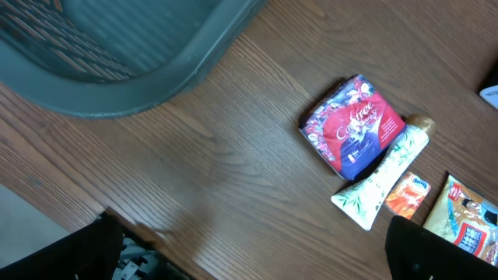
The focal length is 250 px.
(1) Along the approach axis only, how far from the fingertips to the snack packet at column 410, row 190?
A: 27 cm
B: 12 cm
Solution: A
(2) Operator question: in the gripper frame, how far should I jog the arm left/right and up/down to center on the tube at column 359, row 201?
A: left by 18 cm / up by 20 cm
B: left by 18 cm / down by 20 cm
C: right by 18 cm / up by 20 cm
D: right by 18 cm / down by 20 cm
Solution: D
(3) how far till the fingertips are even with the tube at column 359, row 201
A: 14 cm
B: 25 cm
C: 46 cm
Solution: B
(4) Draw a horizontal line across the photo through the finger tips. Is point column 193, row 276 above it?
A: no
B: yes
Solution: A
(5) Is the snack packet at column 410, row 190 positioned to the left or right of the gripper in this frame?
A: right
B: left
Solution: A
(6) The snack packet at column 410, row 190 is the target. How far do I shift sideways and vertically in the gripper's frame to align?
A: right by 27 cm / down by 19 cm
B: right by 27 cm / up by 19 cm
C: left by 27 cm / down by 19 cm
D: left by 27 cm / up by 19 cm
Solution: A
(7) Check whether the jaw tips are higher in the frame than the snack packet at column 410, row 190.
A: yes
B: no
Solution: B
